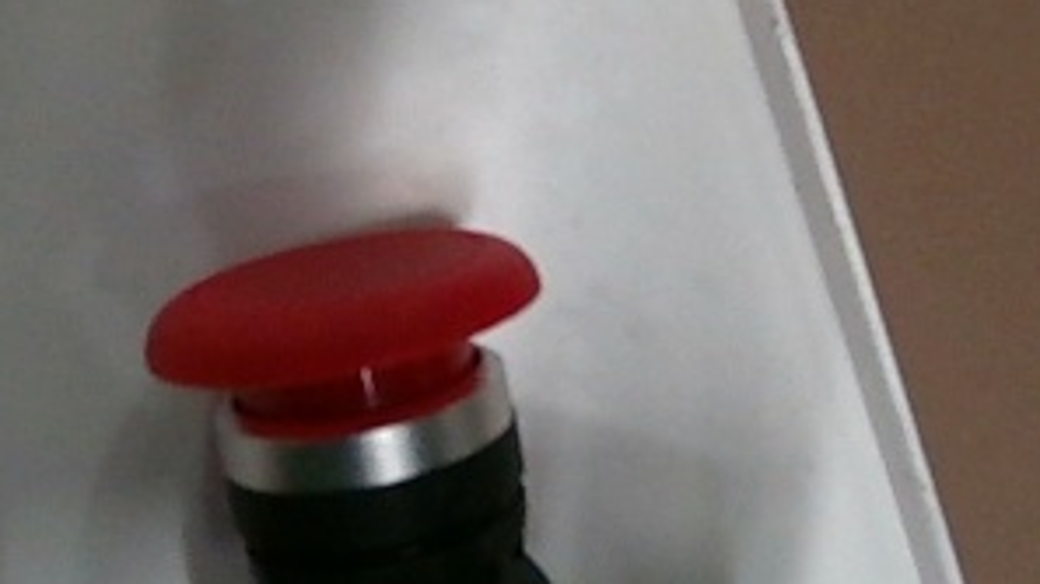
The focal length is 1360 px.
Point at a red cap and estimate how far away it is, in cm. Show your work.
Location: (344, 333)
Opposite edges: (166, 379), (537, 287)
Span in pixels = √((537 - 166)² + (379 - 287)²) = 382 px
Physical span ≈ 3.7 cm
Distance from the camera = focal length × physical span / span in pixels = 1360 × 3.7 / 382 = 13.2 cm
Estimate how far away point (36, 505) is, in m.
0.15
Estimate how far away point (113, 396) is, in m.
0.15
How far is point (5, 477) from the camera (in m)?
0.15
